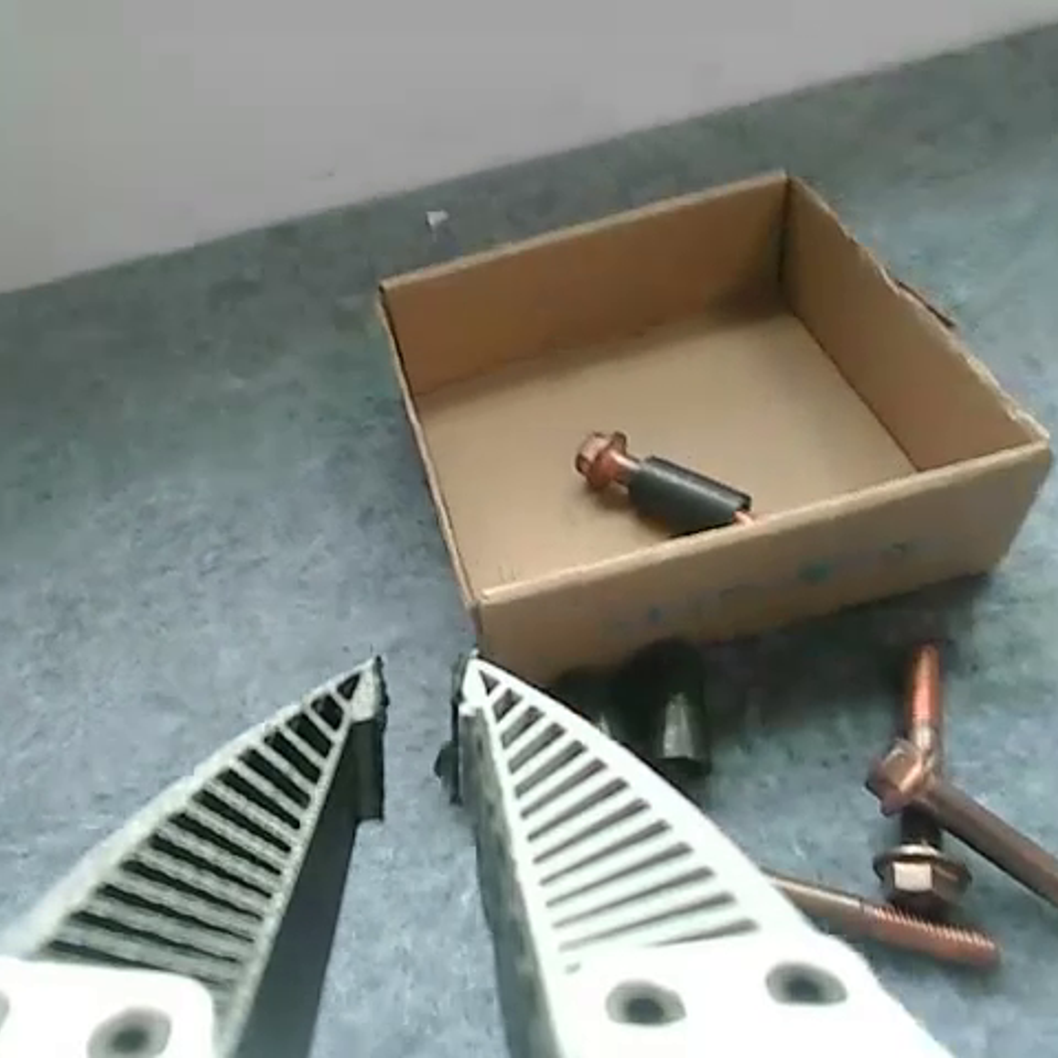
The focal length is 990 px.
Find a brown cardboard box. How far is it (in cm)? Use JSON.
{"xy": [721, 329], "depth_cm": 37.6}
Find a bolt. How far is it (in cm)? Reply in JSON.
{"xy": [904, 781], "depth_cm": 23.2}
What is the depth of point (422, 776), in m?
0.28
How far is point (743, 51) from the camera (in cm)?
46.5
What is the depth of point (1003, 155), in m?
0.42
